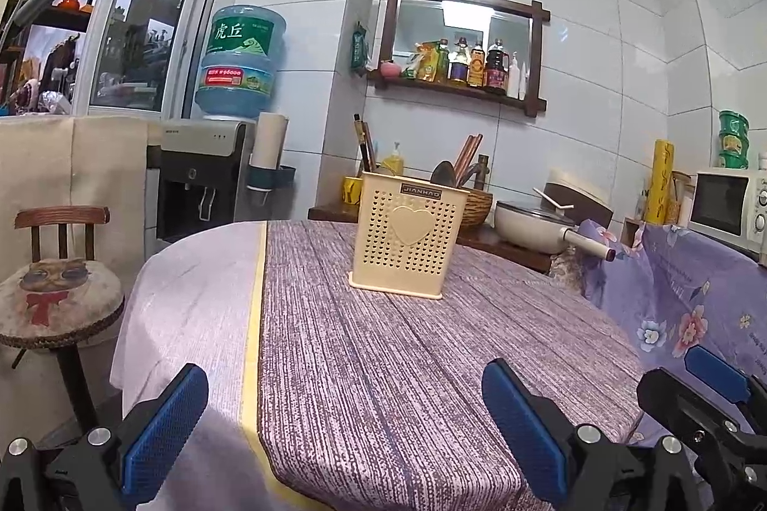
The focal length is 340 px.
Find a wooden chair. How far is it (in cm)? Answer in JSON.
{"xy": [58, 298], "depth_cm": 44.5}
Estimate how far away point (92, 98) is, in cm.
69.9
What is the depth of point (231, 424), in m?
0.194
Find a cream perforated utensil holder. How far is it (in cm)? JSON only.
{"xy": [405, 236], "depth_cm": 43.2}
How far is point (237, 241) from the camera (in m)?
0.575
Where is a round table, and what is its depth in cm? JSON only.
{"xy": [389, 371], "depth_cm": 28.0}
